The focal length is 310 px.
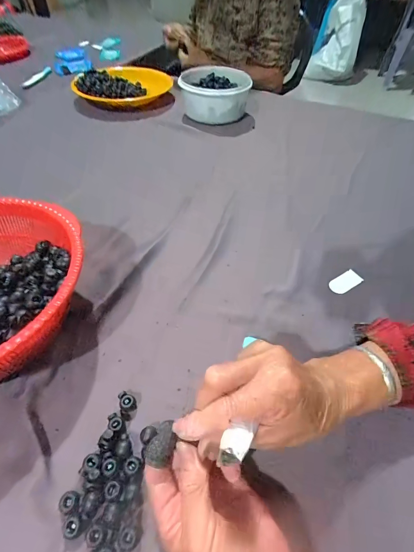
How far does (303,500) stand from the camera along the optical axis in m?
0.256

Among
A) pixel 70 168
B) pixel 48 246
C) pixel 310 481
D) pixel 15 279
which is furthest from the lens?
pixel 70 168

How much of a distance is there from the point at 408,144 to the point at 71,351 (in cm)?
98.3

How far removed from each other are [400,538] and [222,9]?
108.4 cm

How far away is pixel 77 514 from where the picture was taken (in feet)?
0.784

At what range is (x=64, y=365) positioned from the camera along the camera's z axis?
12.71 inches

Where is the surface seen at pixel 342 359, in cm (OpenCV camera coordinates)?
(12.1, 7.5, 27.5)

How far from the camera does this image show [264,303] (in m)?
0.389

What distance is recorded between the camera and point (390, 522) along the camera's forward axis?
24.8 centimetres

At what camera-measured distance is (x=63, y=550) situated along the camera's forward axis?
233mm

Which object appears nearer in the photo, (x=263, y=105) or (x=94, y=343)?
(x=94, y=343)

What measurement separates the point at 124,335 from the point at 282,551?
9.26 inches

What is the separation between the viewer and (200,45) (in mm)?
989

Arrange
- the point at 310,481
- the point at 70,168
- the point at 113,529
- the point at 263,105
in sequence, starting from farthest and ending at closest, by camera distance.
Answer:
the point at 70,168 → the point at 263,105 → the point at 310,481 → the point at 113,529

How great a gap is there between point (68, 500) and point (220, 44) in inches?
42.37

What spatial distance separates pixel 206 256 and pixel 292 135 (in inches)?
19.38

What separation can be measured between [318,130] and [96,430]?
739 mm

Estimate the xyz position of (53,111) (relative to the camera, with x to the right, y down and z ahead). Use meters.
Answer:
(-0.473, -0.506, 0.950)

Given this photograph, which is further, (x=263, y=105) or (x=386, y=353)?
(x=263, y=105)

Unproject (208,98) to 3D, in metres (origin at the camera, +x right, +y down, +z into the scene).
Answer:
(0.003, -0.379, 0.661)

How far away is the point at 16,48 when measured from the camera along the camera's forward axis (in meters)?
0.990

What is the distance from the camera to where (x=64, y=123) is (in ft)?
3.207

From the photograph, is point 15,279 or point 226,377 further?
point 15,279
